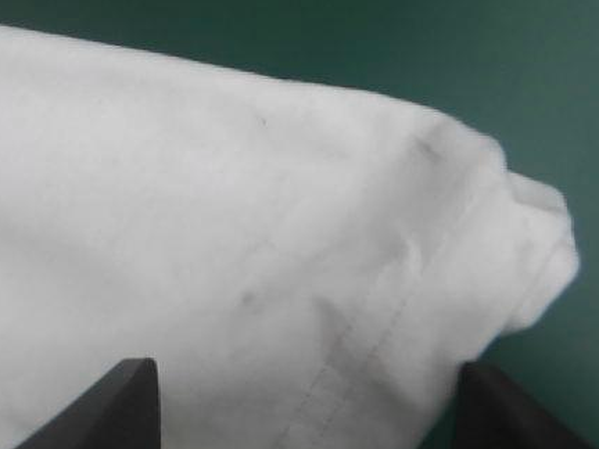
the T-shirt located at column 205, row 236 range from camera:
147 mm
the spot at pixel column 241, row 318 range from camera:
141 mm
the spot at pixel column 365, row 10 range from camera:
162 mm
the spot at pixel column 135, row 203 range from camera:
151 mm
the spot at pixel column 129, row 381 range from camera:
106 mm
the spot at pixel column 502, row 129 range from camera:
153 mm
